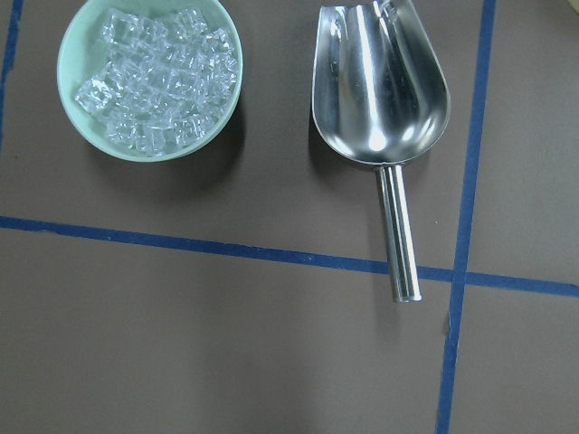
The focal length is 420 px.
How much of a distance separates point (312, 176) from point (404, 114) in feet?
0.282

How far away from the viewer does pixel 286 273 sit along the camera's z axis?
1.118 ft

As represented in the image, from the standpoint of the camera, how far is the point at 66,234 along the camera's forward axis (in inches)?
13.98

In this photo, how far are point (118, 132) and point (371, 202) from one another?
20.3cm

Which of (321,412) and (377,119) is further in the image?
(321,412)

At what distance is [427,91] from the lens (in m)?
0.304

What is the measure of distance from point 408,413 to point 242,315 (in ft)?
0.501

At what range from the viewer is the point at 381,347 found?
33.3 cm

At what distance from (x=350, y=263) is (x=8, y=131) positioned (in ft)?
1.035

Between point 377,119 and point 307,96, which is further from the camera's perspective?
point 307,96

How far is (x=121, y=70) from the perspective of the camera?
32.1 centimetres

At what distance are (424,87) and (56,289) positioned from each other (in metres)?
0.339

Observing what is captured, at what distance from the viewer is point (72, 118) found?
30.1 centimetres

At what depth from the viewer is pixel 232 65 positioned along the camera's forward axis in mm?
308

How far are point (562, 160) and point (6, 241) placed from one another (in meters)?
0.464

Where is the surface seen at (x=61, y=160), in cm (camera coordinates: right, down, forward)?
(-19.6, -4.7, 35.8)

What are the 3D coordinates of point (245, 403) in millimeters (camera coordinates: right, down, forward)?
(-36, 153, 339)

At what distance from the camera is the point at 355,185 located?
1.114 feet

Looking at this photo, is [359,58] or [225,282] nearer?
[359,58]

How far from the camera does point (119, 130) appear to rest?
0.315 meters

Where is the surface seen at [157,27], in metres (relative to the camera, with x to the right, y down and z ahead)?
(-0.101, -0.143, 0.318)
